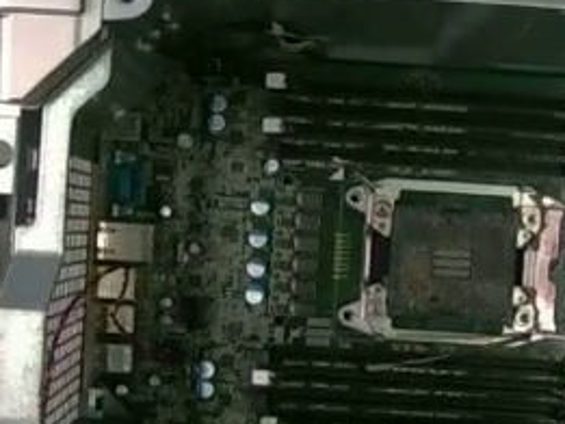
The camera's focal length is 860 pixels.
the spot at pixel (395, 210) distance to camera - 16 inches
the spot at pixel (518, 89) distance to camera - 16 inches
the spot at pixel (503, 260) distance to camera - 16 inches
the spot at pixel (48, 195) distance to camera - 11 inches
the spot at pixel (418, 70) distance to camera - 16 inches
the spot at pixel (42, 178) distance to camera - 11 inches
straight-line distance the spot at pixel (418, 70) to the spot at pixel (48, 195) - 8 inches
